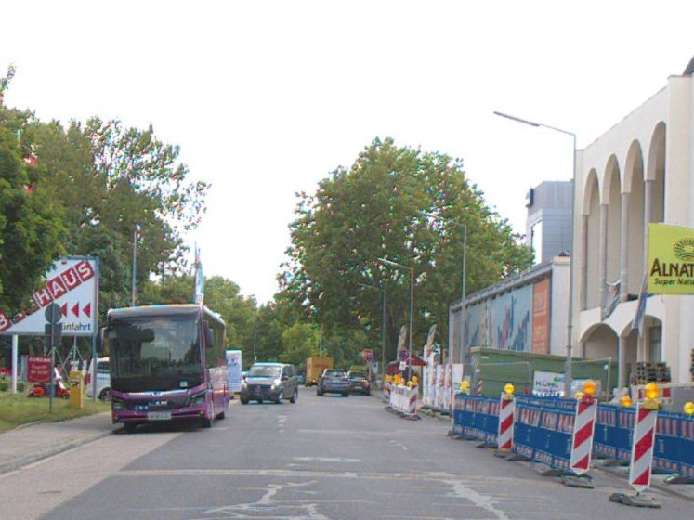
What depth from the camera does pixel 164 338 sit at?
132ft

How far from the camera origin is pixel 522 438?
29216 mm

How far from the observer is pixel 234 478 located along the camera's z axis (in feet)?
67.8

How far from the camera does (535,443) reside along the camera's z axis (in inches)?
1086

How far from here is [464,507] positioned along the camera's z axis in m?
17.1

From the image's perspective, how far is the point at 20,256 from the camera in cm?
3976

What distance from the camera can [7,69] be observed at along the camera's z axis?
43.6m

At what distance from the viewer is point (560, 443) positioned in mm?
25041

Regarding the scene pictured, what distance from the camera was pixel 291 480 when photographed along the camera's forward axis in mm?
20308

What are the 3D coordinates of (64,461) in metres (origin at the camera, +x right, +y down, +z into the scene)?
(-4.88, 3.32, 25.54)

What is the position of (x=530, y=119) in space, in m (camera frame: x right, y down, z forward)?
(5.29, -3.86, 44.12)
